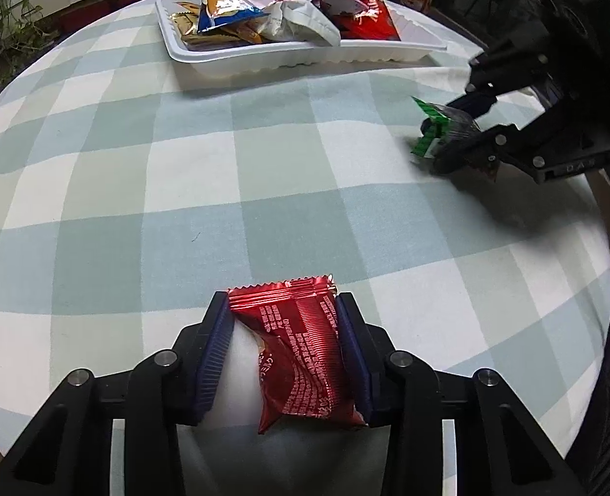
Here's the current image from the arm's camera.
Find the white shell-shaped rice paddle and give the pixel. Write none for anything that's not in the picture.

none

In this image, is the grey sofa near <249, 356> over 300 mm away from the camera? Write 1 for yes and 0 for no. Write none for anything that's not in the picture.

none

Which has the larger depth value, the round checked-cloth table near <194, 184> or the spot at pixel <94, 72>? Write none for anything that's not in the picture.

spot at pixel <94, 72>

